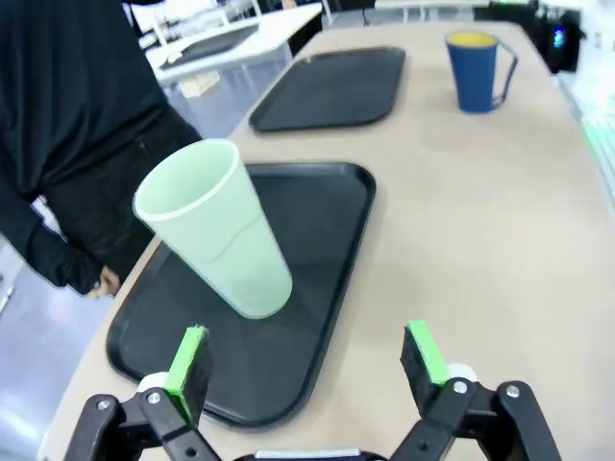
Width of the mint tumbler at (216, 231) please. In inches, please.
3.0 in.
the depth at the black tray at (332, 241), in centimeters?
37.4 cm.
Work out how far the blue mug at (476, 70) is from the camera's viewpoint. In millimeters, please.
406 mm.
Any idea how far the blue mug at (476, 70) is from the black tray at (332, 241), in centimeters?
31.7 cm.
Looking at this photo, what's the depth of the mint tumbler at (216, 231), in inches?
9.2 in.
